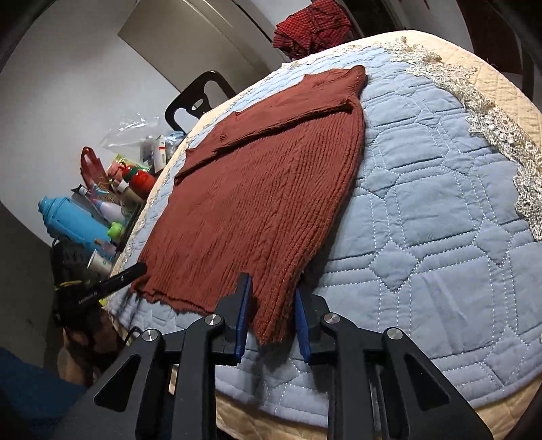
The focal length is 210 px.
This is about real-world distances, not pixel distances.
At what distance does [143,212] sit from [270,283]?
43.9 centimetres

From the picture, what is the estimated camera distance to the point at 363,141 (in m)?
0.147

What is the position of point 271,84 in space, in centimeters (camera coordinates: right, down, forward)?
(0.6, -34.4, 41.7)

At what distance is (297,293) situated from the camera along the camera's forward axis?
99 millimetres

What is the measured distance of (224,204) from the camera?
197 mm

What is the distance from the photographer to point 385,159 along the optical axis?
12.6 centimetres

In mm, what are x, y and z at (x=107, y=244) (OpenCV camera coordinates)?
(-482, 47, 488)

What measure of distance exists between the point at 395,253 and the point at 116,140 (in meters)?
0.779

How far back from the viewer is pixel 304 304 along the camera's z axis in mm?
88

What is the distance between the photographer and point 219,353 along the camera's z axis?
0.216 ft

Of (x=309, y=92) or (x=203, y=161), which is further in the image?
(x=203, y=161)

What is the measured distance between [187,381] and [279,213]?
0.116 metres

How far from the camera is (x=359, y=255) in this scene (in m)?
0.106

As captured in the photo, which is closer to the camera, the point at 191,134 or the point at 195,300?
the point at 195,300

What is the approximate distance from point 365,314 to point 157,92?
143.4cm

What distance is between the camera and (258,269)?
0.130 m

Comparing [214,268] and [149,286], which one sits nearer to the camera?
[214,268]
